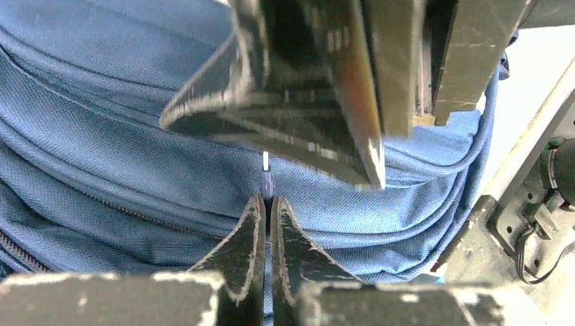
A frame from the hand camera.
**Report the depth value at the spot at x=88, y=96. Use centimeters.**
13.3 centimeters

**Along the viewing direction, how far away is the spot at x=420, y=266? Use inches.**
7.6 inches

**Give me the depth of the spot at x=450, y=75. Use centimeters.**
8.2 centimeters

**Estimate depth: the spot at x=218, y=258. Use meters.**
0.087 meters

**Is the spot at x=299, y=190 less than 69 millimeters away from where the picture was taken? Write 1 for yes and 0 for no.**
0

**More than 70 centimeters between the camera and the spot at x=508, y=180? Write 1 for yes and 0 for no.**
0

